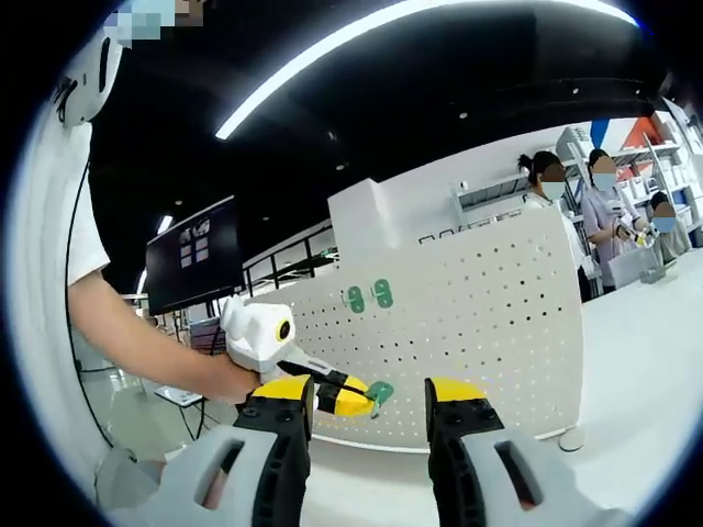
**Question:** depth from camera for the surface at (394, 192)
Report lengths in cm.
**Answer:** 304.1 centimeters.

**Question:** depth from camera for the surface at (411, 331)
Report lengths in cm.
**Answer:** 34.3 centimeters.

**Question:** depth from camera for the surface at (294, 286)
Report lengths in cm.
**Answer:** 45.5 centimeters.

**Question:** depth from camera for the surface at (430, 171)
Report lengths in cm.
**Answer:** 277.4 centimeters.

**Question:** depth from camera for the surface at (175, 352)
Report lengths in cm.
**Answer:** 19.3 centimeters.

